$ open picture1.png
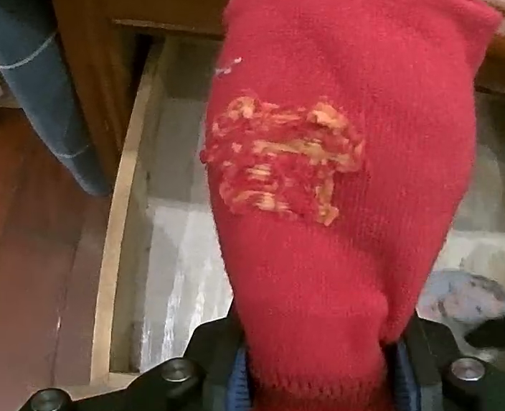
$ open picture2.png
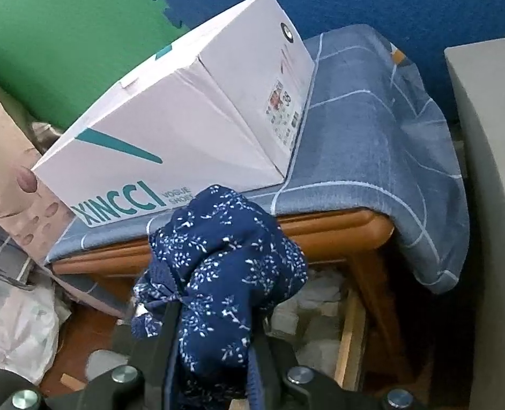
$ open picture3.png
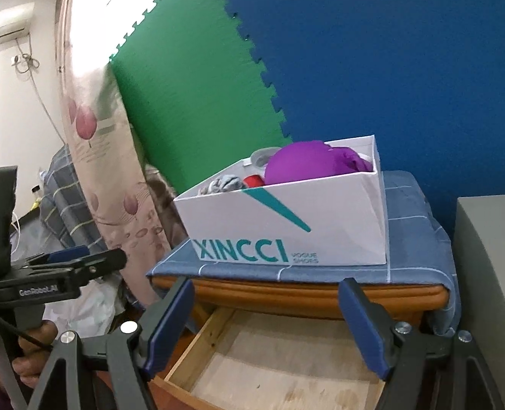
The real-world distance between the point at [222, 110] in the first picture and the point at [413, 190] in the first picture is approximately 4 cm.
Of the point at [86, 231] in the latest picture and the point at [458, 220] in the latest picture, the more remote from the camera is the point at [86, 231] in the latest picture.
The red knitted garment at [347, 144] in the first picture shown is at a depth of 8 cm.
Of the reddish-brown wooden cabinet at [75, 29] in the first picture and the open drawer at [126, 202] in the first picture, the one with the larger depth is the open drawer.
